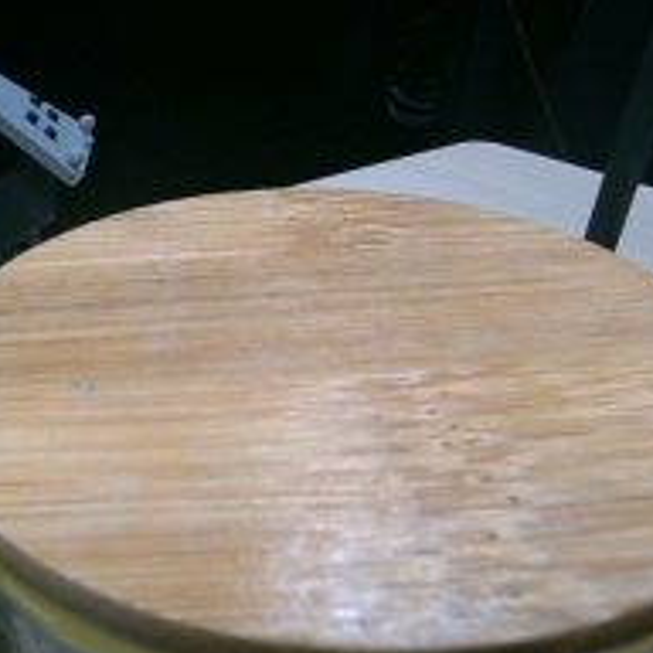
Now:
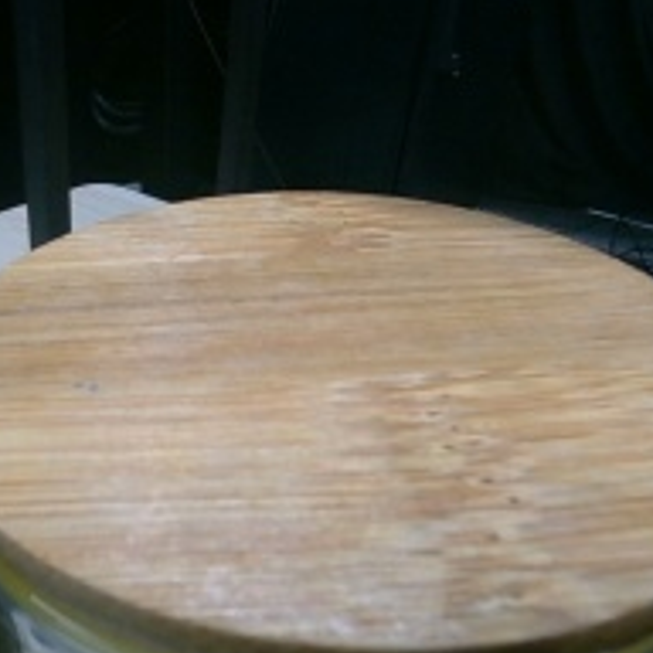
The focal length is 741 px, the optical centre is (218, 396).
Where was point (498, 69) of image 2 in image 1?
out of view
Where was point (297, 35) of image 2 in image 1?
[617, 26]
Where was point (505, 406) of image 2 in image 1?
moved
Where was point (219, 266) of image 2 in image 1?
moved
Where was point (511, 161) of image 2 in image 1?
out of view
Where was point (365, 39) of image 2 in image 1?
out of view
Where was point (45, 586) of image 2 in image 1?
on the gripper
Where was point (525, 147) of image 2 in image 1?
out of view
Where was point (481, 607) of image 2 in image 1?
on the gripper
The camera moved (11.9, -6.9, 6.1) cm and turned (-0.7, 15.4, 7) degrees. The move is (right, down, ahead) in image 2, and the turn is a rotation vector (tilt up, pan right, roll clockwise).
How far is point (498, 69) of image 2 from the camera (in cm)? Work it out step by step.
Match in image 1: out of view, so can't triangulate
Estimated depth: about 180.5 cm
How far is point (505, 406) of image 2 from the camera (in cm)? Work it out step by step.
Match in image 1: it moved, so can't triangulate
Estimated depth: about 6.6 cm
